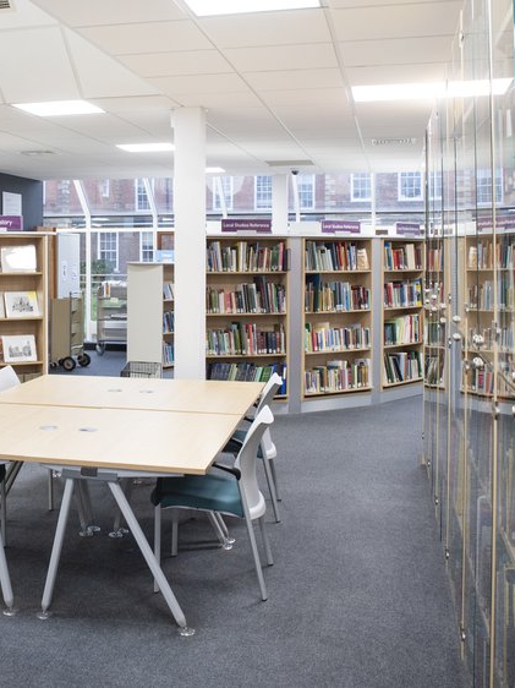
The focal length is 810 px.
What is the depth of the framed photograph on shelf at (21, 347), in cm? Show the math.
Edge pixels: (2, 349), (36, 349)
True size ≈ 32.0 cm
Apparent size = 36 − 2 = 34 px
Distance from the camera = focal length × true size ÷ apparent size = 810 × 32.0 ÷ 34 = 762.4 cm
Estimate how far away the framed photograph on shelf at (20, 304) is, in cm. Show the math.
Edge pixels: (3, 305), (40, 305)
True size ≈ 34.1 cm
Apparent size = 40 − 3 = 37 px
Distance from the camera = focal length × true size ÷ apparent size = 810 × 34.1 ÷ 37 = 746.5 cm
